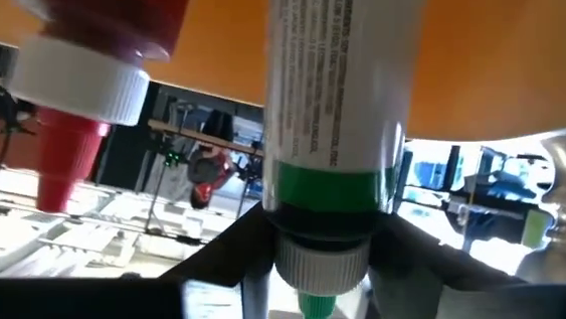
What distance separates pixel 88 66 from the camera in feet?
0.213

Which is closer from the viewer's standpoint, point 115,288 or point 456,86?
point 115,288

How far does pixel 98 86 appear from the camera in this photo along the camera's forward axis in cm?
6.6

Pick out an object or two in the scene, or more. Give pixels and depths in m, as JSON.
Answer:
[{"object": "white green-capped dropper bottle", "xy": [338, 107], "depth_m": 0.070}]

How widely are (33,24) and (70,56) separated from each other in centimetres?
9.0

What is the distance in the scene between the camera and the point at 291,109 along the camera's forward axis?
7.3cm

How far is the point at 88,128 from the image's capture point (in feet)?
0.234

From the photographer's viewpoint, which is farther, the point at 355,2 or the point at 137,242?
the point at 137,242

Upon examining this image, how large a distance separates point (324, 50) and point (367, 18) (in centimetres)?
1.0

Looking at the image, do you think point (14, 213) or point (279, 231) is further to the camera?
point (14, 213)

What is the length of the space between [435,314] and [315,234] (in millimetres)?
30

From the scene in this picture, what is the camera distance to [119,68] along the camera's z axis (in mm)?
68

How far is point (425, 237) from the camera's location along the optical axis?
7.6 centimetres

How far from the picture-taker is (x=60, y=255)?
2.745m

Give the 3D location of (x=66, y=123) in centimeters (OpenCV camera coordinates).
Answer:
(-4.5, -0.8, 6.9)

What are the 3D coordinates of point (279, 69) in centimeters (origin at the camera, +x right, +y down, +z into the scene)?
(-0.1, -2.0, 7.3)

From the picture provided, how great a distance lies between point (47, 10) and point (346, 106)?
0.203ft

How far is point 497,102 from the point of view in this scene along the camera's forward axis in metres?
0.084
